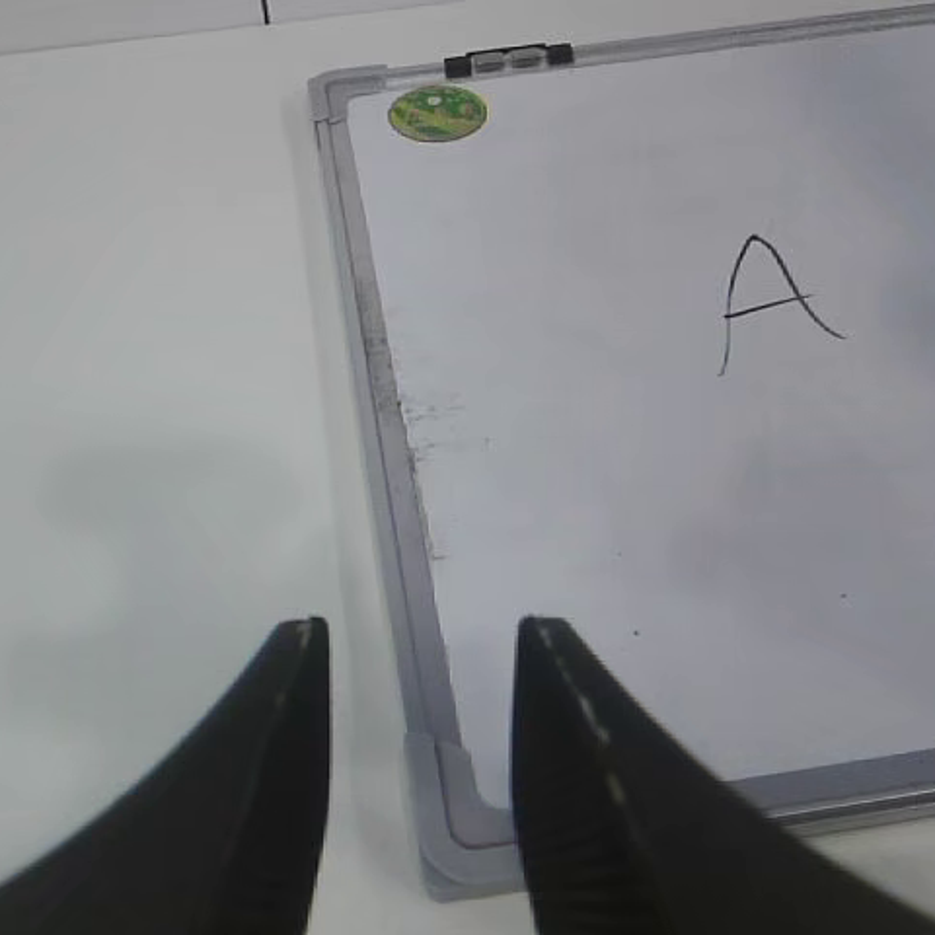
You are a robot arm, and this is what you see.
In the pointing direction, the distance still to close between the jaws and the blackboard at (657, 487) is 0.242 m.
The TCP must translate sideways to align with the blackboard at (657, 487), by 0.095 m right.
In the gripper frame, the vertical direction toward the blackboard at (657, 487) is down.
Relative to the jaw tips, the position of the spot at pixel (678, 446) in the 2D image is higher.
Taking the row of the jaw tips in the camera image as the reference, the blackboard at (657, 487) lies above it.
